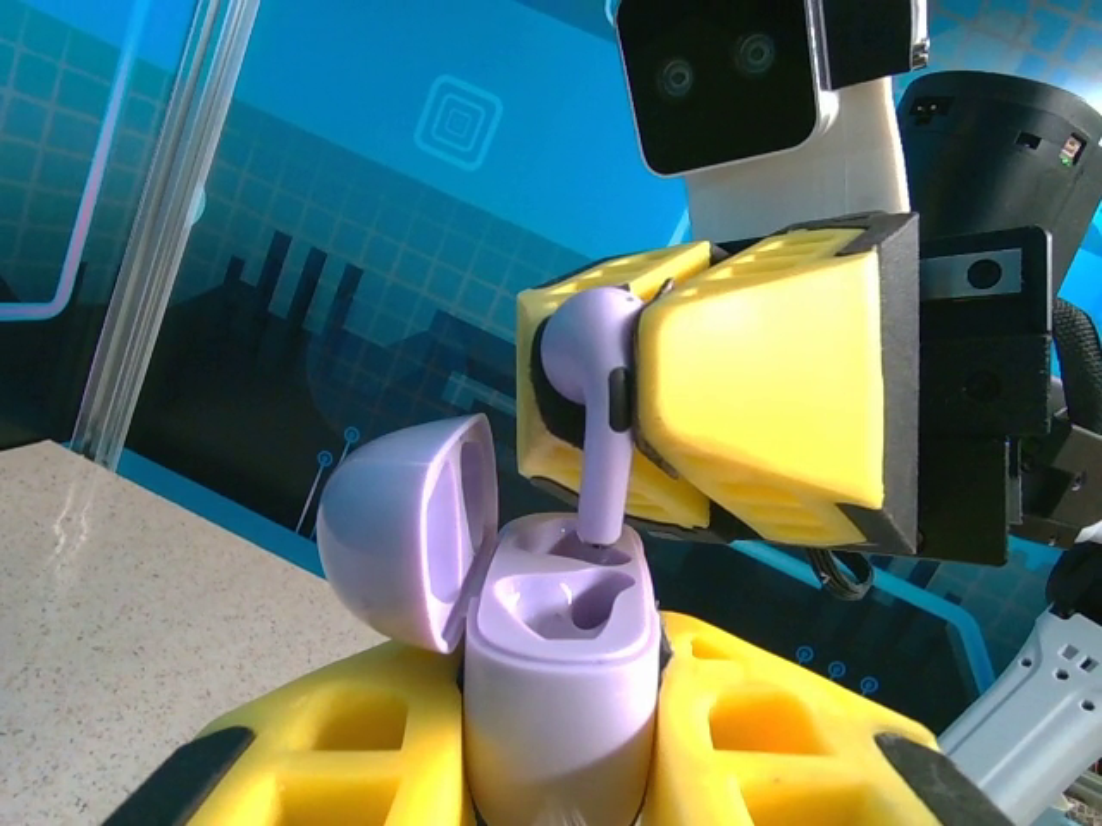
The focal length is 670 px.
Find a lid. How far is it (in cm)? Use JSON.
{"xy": [407, 511], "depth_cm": 6.7}
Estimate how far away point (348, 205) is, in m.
0.698
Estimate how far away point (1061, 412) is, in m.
0.223
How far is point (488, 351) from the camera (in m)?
0.701
